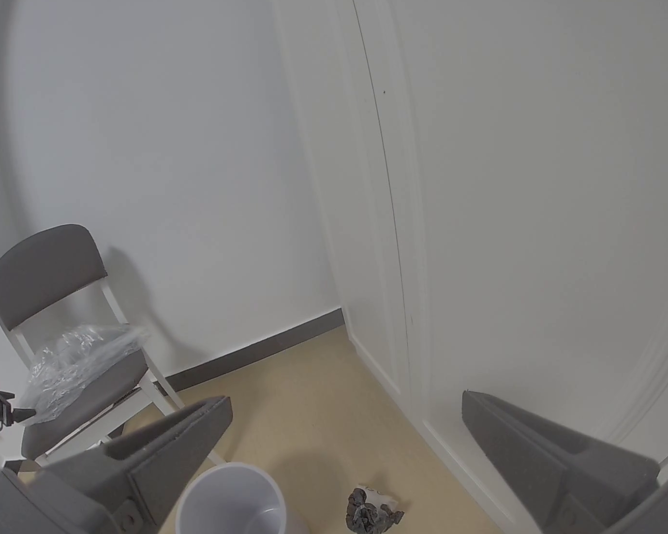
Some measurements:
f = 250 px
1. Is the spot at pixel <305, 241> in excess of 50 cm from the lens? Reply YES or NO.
YES
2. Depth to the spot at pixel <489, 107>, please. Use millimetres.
161 mm
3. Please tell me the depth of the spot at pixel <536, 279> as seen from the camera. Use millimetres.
177 mm
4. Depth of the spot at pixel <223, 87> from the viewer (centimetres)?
67.5 cm
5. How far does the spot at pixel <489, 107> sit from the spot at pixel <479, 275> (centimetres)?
16.5 cm
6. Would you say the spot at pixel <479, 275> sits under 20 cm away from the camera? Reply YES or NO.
NO
